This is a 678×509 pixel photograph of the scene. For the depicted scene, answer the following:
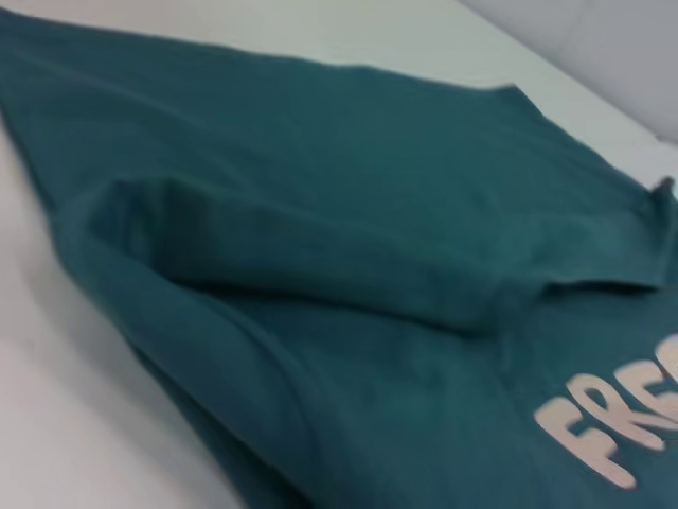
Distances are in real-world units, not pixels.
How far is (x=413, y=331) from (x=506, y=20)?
82.2cm

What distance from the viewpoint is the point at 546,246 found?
1.464ft

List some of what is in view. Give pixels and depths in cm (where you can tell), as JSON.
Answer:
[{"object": "shirt", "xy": [319, 212]}, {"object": "lettering", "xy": [609, 425], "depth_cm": 31.7}]

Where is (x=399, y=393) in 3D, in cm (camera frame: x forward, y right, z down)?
(28.1, 2.9, 5.9)

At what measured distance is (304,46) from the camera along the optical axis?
60.2 centimetres

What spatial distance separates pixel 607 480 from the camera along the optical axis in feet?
0.94

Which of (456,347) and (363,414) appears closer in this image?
(363,414)

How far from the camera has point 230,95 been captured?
0.46m

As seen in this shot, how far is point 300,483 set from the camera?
0.756ft

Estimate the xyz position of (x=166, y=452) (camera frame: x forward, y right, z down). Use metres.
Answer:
(0.221, -0.056, 0.066)

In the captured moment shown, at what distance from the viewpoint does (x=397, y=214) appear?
40.7cm

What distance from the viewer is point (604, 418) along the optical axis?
320mm

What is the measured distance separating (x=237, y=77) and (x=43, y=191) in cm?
21.8

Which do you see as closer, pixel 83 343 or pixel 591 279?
pixel 83 343

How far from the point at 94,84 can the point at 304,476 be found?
0.28m

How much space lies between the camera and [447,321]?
335mm

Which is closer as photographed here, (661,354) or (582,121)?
(661,354)

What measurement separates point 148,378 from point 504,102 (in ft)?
1.82
